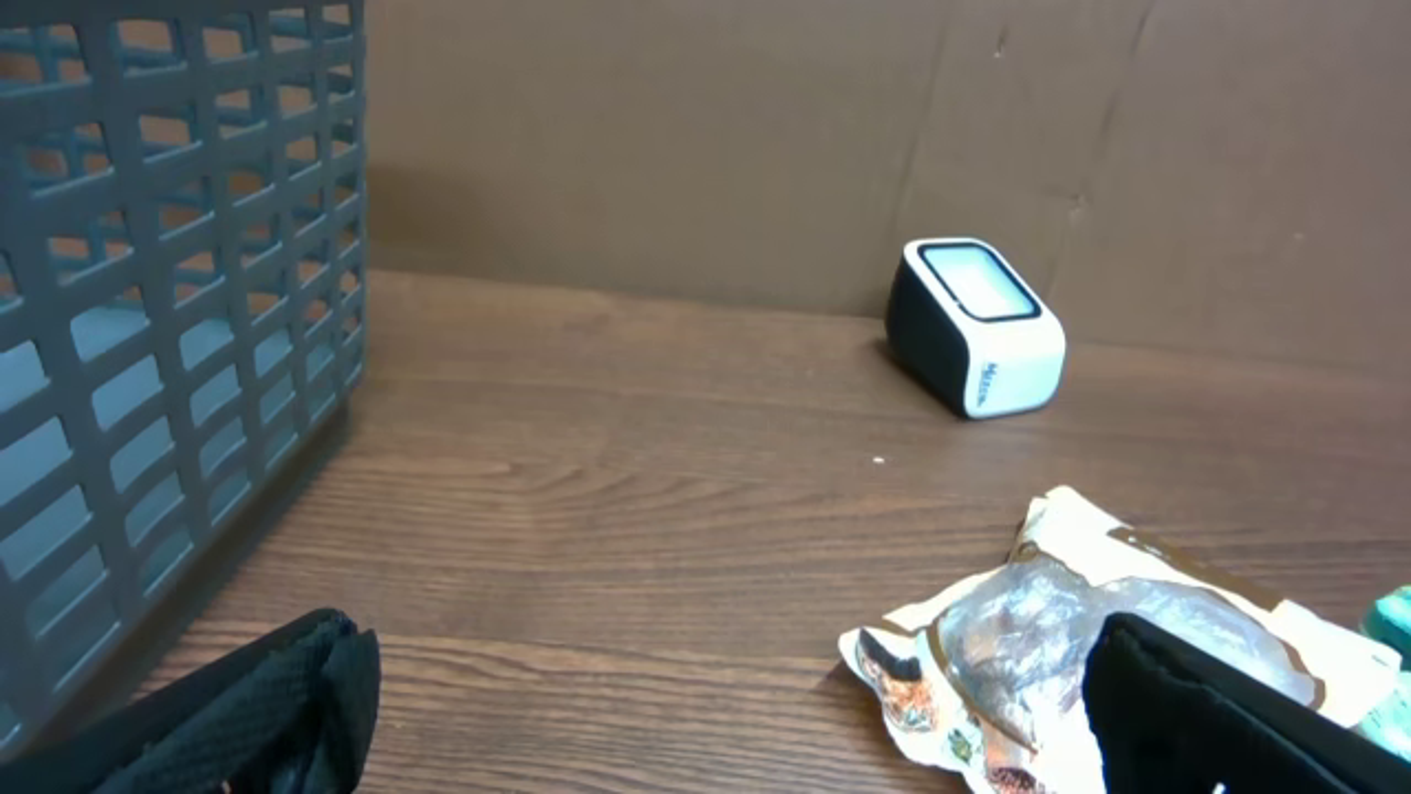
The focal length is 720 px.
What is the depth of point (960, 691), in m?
0.276
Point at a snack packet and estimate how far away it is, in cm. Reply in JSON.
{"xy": [973, 658], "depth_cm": 28.4}
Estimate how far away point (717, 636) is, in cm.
31.0
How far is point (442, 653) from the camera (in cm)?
28.6
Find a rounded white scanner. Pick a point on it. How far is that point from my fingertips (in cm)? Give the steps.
Where the fingertips would meet: pixel (700, 653), depth ≈ 9.5 cm
Rounded white scanner: pixel (977, 342), depth ≈ 46.9 cm
Forward = object depth - fingertip depth = 46.9 - 9.5 = 37.4 cm
Right of the fingertips ≈ 17.8 cm
Down from the fingertips ≈ -7.1 cm
Straight-line distance = √(forward² + right² + down²) = √(37.4² + 17.8² + (-7.1)²) = 42.0 cm
